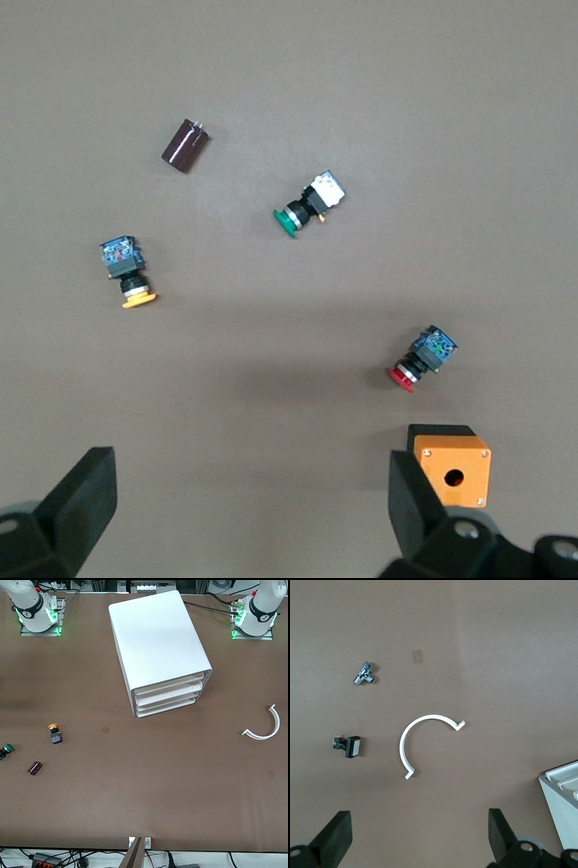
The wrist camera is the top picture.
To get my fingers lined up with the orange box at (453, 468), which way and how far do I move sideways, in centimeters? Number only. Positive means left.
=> -20.1
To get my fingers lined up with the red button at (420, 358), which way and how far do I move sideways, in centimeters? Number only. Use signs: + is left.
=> -16.8
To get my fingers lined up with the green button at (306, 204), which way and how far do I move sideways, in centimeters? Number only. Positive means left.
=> -3.5
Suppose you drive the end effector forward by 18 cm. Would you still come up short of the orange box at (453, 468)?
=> Yes
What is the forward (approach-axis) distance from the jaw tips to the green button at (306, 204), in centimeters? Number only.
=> 36.6
